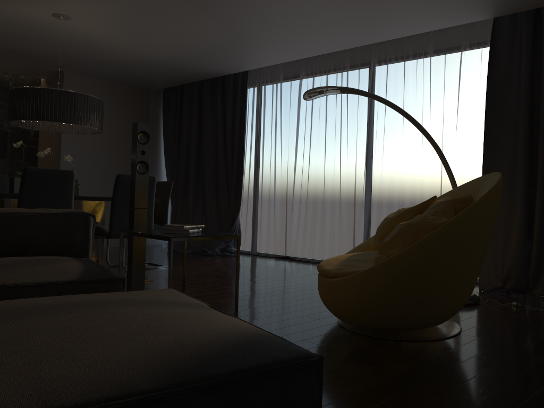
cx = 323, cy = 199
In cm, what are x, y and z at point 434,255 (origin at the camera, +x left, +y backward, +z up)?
(-55, -230, -28)

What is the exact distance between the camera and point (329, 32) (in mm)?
4719

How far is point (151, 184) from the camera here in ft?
14.0

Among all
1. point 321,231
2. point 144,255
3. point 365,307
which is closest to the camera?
point 365,307

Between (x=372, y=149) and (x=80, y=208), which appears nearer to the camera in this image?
(x=80, y=208)

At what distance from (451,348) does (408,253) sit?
0.65 meters

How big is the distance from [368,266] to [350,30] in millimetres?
2869

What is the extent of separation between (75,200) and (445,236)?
12.6ft

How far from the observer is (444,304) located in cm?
245

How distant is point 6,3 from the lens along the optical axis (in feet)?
14.0

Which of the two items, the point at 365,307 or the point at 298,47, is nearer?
the point at 365,307

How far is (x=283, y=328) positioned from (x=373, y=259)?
0.69 m

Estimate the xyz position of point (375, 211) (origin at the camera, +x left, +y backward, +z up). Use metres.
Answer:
(-0.61, -5.51, -0.14)

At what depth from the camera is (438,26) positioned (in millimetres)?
4484

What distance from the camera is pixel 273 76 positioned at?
6519 millimetres

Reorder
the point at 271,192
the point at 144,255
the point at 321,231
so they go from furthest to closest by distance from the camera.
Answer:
the point at 271,192 > the point at 321,231 > the point at 144,255

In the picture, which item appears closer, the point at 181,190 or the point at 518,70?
the point at 518,70

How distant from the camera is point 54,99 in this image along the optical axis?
13.7 feet

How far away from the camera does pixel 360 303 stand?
2.42 metres

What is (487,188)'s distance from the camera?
109 inches

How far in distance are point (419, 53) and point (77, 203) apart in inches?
155

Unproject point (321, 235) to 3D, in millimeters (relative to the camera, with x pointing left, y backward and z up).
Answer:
(23, -5994, -458)

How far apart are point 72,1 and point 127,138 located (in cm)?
330
